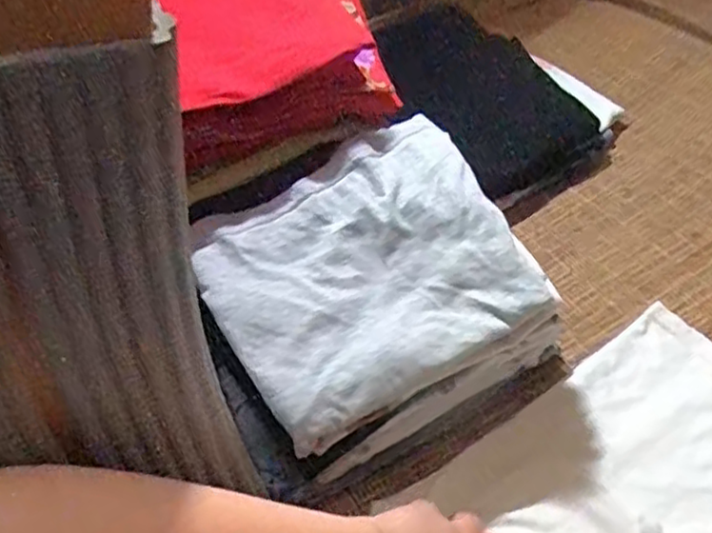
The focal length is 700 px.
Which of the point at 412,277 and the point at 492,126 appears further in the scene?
the point at 492,126

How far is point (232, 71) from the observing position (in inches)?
20.04

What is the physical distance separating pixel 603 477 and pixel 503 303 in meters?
0.161

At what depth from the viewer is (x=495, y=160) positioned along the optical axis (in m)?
0.755

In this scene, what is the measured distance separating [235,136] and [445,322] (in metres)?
0.210

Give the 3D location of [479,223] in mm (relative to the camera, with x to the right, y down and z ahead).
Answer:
(92, -32, 522)

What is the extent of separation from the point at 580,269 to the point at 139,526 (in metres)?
0.505

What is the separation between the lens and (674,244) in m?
0.685

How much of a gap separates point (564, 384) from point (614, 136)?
33.0 cm

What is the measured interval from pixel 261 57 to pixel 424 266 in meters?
0.197

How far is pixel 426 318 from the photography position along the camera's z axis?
0.506 meters

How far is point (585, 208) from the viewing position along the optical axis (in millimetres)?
733

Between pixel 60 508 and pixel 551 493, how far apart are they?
364 millimetres

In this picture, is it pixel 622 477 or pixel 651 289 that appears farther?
pixel 651 289

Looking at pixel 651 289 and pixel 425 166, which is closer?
pixel 425 166

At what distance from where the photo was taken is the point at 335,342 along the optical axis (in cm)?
48.7

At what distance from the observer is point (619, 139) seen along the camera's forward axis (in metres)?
0.786

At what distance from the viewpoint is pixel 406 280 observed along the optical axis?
52.2cm

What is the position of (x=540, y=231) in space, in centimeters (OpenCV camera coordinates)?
(19.0, -3.6, 72.1)

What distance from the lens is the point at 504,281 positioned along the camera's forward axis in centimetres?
50.4

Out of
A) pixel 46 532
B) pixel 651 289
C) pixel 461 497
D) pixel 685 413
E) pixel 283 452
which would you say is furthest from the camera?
pixel 651 289

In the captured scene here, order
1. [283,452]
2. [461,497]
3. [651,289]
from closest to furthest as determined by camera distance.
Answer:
[283,452], [461,497], [651,289]

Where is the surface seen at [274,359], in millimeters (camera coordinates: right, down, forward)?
(-55, 63, 475)
